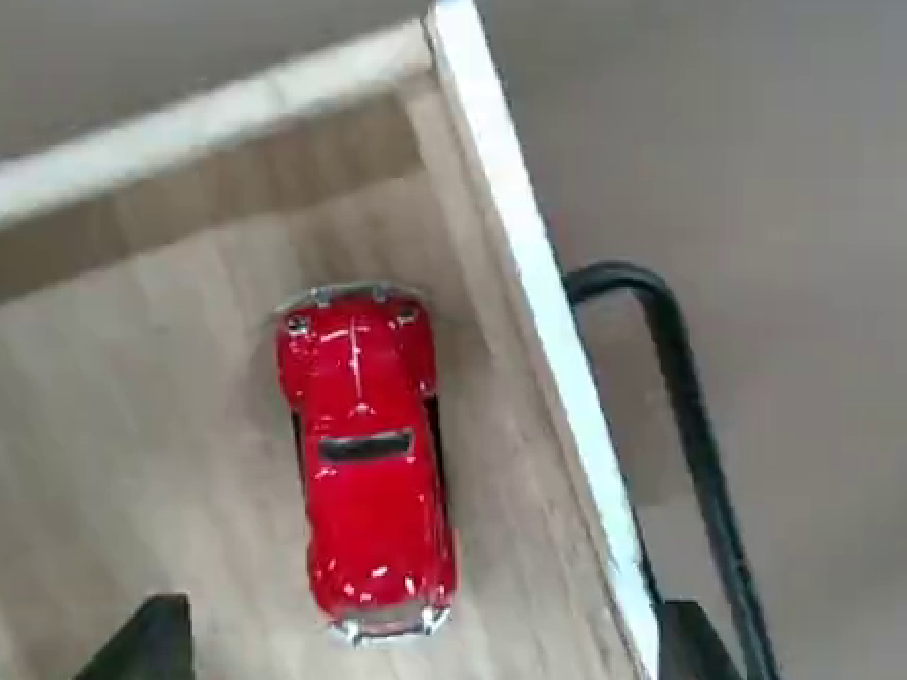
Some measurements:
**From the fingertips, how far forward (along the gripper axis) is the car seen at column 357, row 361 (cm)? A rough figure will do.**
7

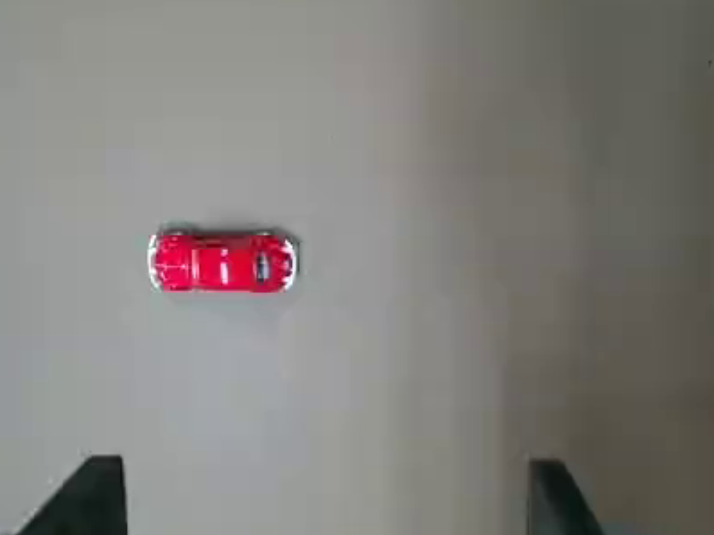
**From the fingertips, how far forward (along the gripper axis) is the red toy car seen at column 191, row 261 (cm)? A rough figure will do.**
39

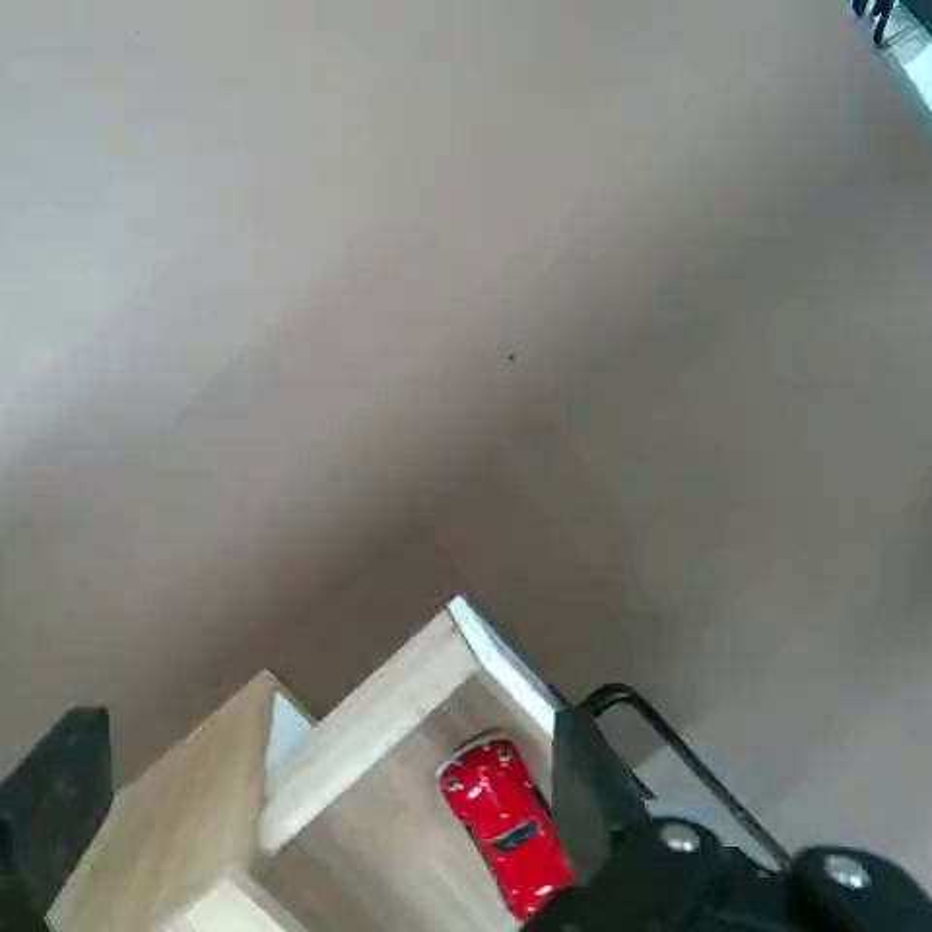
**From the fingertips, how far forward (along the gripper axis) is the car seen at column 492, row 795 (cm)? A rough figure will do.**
21

